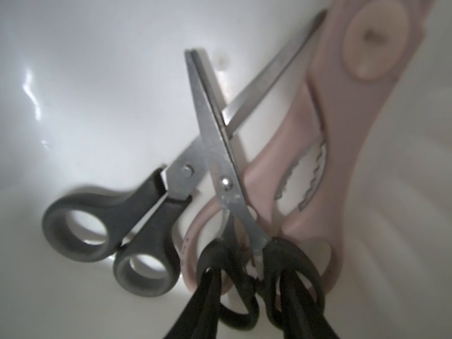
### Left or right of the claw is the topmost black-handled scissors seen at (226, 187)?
Left

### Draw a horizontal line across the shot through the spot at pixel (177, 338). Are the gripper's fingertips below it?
No

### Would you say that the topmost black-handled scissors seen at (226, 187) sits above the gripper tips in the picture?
Yes

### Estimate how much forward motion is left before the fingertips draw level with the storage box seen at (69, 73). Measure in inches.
0.6 inches

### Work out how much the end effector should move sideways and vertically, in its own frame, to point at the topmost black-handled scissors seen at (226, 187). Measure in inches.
Left: 0.4 inches and up: 1.8 inches

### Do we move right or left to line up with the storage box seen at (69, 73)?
Left

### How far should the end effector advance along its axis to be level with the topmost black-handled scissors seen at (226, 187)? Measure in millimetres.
6 millimetres

